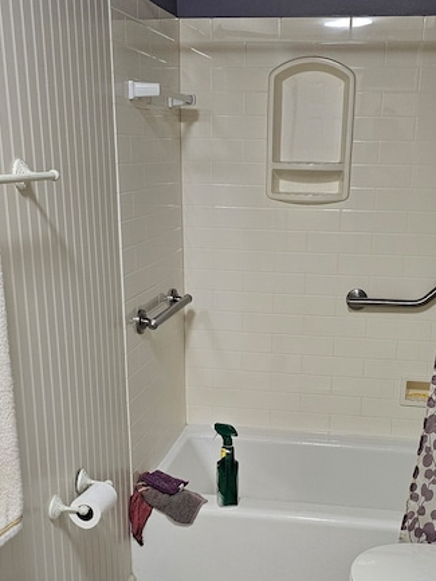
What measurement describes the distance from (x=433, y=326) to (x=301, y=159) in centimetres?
83

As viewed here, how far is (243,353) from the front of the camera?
333 centimetres

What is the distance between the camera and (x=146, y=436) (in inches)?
111

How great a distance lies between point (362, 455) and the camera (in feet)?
10.4

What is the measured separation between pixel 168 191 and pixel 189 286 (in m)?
0.44

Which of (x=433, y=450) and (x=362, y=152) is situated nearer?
(x=433, y=450)

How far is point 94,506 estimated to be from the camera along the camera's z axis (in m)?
2.03

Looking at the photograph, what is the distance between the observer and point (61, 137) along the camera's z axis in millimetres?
2061

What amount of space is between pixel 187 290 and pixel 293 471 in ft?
2.85

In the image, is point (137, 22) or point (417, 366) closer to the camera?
point (137, 22)

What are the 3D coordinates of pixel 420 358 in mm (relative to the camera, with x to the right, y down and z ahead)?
(809, 273, 3161)

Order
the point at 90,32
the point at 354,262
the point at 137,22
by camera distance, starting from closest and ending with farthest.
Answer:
the point at 90,32 → the point at 137,22 → the point at 354,262

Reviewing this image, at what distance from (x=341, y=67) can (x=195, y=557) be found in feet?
6.05

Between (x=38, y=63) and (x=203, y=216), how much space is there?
1400 mm

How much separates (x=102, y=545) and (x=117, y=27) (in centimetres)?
154

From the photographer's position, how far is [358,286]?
3.17 metres

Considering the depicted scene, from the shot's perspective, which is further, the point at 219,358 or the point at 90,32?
the point at 219,358

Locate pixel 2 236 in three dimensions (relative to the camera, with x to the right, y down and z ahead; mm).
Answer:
(-454, -109, 1736)

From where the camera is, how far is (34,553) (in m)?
1.88

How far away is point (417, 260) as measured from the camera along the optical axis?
3.10 meters

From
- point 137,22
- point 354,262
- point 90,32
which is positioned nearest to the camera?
point 90,32

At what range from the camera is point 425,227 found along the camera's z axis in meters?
3.07

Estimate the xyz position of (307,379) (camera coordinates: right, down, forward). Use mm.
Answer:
(372, 367, 3285)
